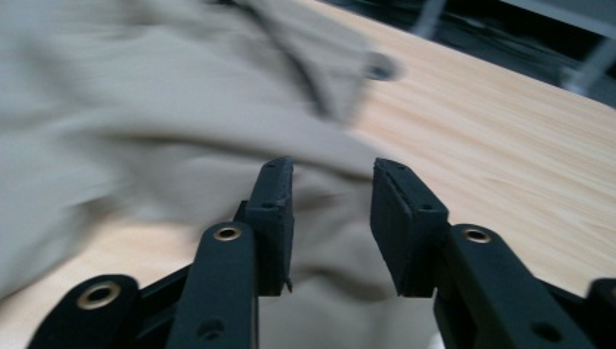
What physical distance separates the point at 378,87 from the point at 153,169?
20.6cm

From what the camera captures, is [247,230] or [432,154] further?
[432,154]

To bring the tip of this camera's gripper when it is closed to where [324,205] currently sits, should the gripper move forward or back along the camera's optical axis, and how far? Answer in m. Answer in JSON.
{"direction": "forward", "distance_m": 0.098}

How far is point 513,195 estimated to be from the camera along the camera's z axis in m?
0.241

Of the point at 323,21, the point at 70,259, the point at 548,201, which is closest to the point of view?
the point at 70,259

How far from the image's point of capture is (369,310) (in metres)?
0.182

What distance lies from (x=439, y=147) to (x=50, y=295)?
0.279 m

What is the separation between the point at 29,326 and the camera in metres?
0.160

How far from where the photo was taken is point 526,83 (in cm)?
32.7

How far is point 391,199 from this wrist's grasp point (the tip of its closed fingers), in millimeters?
28

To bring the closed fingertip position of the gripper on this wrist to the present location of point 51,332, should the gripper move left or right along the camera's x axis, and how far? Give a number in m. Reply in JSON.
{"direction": "left", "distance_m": 0.050}

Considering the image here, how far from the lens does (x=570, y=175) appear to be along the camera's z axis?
0.851 ft

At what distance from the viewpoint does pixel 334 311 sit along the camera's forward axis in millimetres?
180

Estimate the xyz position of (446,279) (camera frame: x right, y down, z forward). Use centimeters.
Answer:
(3.2, 2.5, 7.3)

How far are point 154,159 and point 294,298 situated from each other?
0.385 feet

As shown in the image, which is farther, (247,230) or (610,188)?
(610,188)

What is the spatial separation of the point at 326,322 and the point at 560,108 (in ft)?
1.020

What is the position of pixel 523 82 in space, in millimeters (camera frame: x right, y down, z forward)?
(226, -96, 327)

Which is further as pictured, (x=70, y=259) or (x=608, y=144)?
(x=608, y=144)

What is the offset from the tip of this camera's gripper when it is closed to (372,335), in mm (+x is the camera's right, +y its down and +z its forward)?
(28, 84, 64)

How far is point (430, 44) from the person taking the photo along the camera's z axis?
347 millimetres

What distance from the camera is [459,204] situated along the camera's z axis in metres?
0.232

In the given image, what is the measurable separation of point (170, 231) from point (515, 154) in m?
0.276

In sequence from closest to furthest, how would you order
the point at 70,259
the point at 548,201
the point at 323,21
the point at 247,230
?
1. the point at 247,230
2. the point at 70,259
3. the point at 548,201
4. the point at 323,21

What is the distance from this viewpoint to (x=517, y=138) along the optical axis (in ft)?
0.913

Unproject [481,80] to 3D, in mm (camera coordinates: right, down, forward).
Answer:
(177, -95, 320)

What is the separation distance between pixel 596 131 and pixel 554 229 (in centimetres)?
14.0
